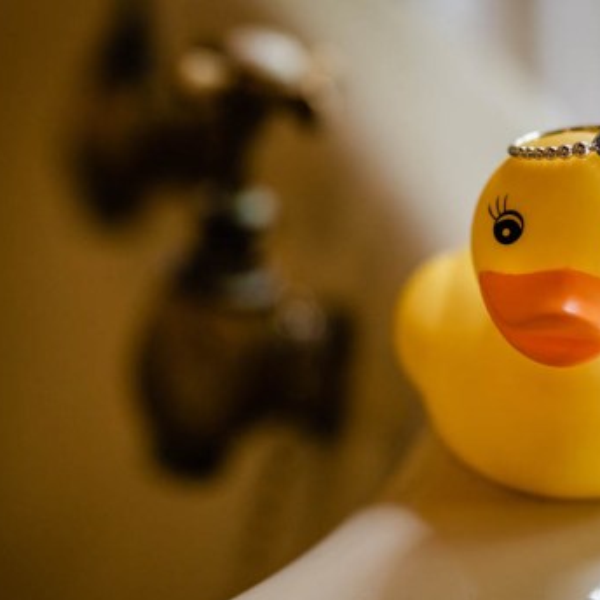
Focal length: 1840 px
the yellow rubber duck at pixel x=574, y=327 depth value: 268 millimeters.
